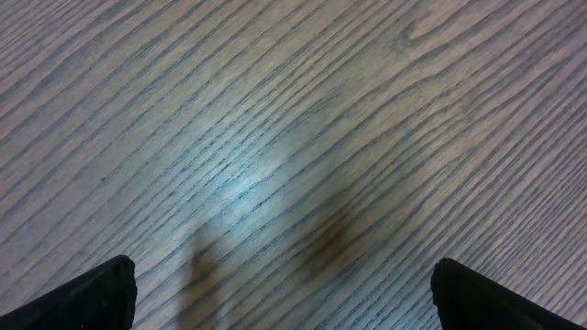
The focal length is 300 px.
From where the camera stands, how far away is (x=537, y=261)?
147 millimetres

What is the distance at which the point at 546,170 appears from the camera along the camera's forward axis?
6.05 inches

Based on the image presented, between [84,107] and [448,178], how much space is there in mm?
195

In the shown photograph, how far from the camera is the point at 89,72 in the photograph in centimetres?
16.0

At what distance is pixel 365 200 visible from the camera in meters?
0.151

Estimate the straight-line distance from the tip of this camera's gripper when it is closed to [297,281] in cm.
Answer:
5.6

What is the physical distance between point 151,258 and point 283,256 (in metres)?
0.065

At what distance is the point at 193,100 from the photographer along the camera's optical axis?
158mm

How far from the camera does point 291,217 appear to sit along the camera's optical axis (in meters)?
0.150

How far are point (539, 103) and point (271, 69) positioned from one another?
14.6 centimetres

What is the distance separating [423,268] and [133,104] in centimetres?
17.1

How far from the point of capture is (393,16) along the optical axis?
166 millimetres

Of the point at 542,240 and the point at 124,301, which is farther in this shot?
the point at 542,240

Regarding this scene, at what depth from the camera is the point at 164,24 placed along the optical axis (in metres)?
0.165

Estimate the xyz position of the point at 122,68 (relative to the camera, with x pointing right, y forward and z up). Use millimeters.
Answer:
(-92, 161, 52)

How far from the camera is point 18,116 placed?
157mm

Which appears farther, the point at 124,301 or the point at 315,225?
the point at 315,225

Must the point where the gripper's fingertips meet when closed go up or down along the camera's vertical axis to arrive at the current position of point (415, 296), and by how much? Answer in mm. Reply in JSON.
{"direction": "down", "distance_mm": 30}

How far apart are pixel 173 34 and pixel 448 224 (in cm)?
17.8

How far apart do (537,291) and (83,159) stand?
0.782ft

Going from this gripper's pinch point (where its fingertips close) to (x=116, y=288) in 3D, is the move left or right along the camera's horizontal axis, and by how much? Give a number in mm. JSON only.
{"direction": "left", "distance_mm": 49}

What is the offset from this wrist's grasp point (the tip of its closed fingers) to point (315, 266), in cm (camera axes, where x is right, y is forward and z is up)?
(1.2, 5.2, -1.6)

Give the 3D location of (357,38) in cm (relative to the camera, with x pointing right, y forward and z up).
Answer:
(3.7, 16.4, 7.0)

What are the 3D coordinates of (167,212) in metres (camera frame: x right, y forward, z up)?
(-0.062, 0.150, -0.024)

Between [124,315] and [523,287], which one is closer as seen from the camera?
[124,315]
